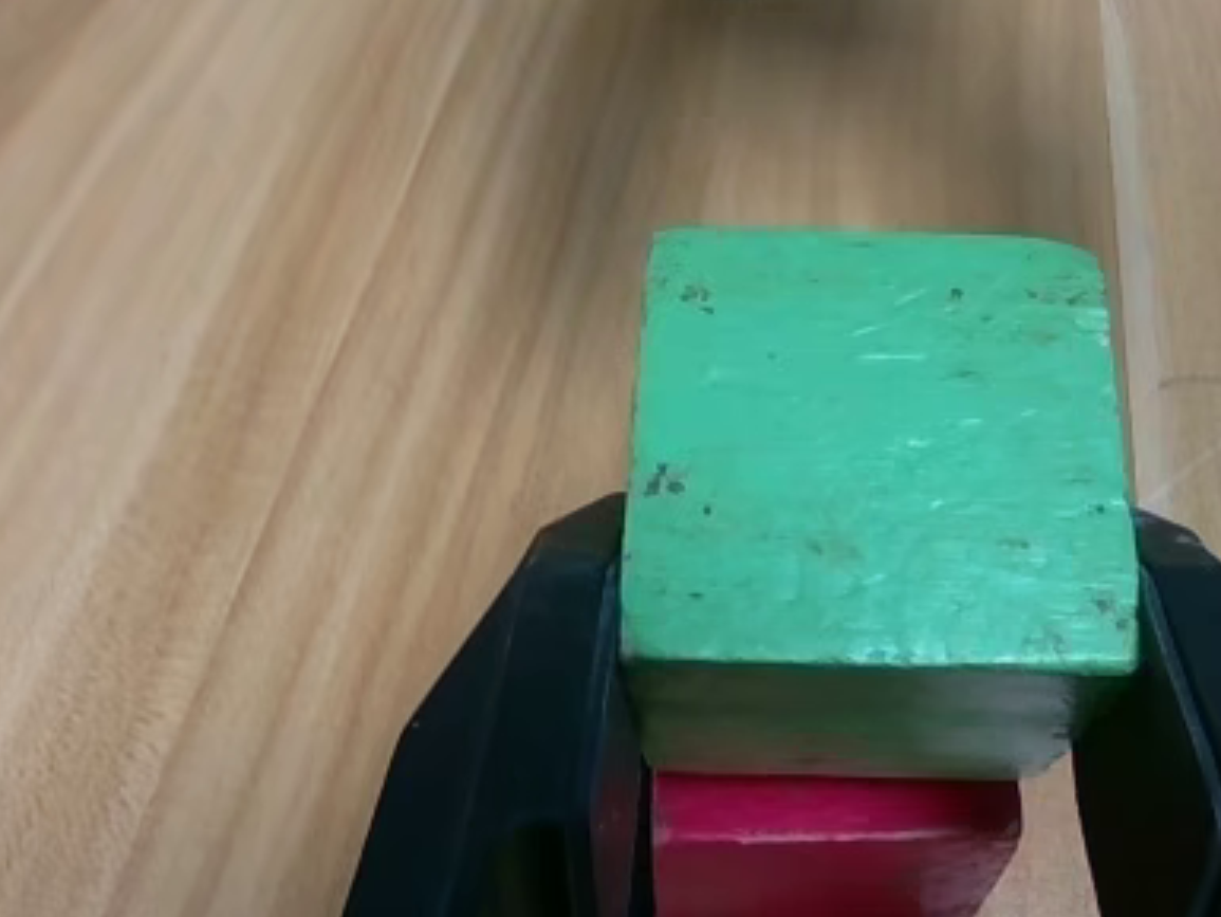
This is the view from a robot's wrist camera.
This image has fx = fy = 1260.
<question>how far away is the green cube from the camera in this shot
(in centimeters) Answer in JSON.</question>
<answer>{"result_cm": 9.1}</answer>
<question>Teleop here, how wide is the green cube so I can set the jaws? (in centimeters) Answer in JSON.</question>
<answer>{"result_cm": 3.7}</answer>
